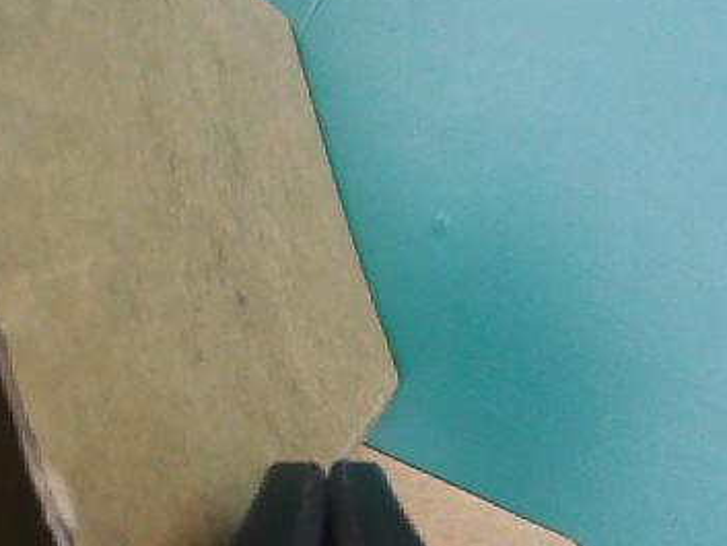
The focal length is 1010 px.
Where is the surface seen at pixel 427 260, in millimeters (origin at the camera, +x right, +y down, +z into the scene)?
(17, -3, 267)

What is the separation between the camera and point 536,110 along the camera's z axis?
0.263 metres

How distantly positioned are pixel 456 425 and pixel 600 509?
4.1 cm

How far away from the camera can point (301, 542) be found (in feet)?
0.319

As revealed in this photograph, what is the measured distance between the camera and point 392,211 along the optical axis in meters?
0.268

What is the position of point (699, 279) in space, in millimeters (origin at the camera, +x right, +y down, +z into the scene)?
(83, 2, 259)

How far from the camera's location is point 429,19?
26.5 cm

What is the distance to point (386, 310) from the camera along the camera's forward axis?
269 millimetres

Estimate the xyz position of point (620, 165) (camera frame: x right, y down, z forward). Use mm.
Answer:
(65, -27, 261)

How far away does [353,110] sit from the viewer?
0.268m

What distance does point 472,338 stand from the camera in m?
0.267

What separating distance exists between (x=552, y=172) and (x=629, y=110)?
24mm

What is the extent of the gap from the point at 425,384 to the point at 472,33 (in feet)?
0.301

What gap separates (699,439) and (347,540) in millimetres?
183

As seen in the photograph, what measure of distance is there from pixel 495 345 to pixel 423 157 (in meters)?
0.052

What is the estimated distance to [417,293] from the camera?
10.56 inches

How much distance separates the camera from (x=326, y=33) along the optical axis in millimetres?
269

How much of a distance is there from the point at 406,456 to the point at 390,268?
50mm
